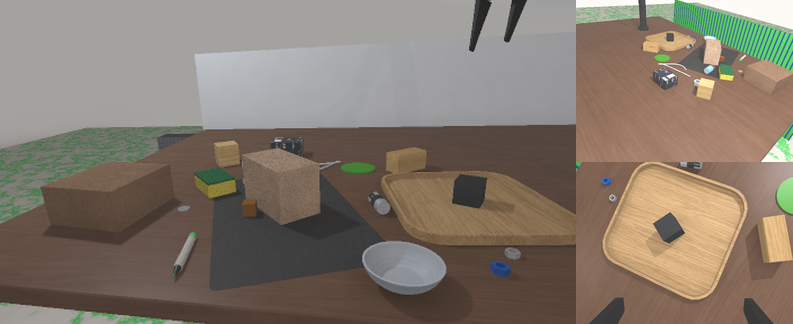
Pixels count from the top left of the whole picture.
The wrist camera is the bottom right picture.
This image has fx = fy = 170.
How far from the tips of my gripper is the block located at <774, 239> in millimeters? Digits only.
Answer: 283
find the forward offset of the cube located at <668, 228> from the fingertips along the gripper's pointing direction
Measure in millimeters. Digits only.
Answer: 270
in my own camera frame should I move up or down so I'm pointing straight at the battery located at <692, 162>
Answer: up
Test item: indicate whether the nut located at <611, 197> is located left or right of the gripper.
Answer: left
Which way to the cube located at <668, 228> from the tool tip, left or right?
Answer: left
Need the left-right offset of the battery located at <692, 162> wrt the fingertips. Measure in millimeters.
Answer: right 7
